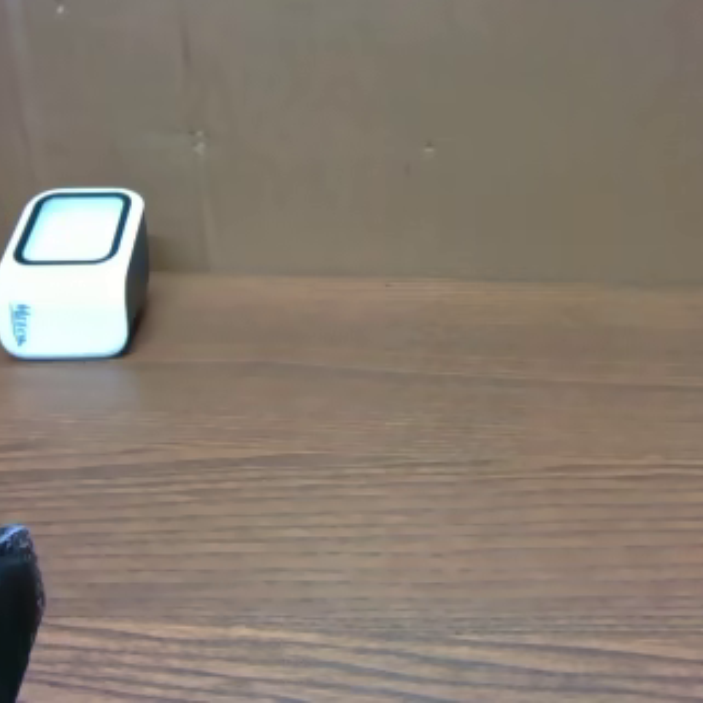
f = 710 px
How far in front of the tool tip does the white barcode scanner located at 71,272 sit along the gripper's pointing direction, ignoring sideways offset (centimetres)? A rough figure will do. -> 38 cm.
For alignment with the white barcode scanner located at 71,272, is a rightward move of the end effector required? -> nope
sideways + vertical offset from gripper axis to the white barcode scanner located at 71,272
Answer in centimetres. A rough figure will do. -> Left by 21 cm and down by 11 cm.
